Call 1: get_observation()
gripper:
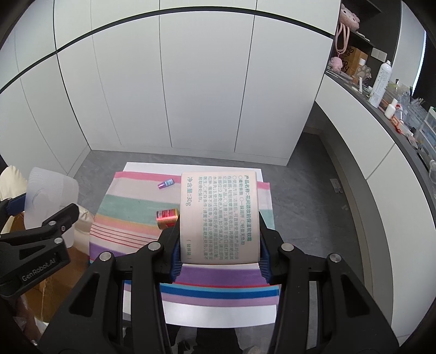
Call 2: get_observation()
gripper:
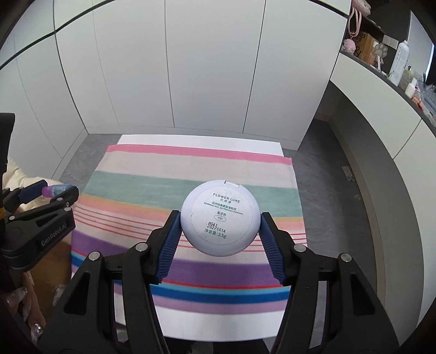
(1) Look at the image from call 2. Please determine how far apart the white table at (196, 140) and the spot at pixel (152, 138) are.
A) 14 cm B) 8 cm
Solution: A
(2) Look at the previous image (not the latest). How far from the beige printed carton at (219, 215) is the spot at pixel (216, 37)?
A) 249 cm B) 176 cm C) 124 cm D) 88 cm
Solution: D
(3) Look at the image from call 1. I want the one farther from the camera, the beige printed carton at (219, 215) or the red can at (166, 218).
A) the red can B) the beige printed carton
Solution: A
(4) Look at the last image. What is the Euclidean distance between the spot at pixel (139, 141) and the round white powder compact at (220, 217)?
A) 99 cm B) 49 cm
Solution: B
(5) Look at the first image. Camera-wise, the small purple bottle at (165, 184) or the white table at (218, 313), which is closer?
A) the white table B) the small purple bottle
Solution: A
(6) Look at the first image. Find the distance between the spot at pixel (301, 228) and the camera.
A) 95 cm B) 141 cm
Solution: A
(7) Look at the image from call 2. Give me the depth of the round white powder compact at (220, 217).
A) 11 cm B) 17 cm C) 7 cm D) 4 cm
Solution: A
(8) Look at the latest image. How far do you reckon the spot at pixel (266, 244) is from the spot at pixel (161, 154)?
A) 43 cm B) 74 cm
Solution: A
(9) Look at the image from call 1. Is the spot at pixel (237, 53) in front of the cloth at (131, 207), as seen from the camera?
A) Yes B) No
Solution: B
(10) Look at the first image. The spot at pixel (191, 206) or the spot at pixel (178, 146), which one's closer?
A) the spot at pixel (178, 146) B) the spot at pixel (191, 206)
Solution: B
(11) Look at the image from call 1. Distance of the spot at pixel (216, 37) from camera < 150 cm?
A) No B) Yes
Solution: B
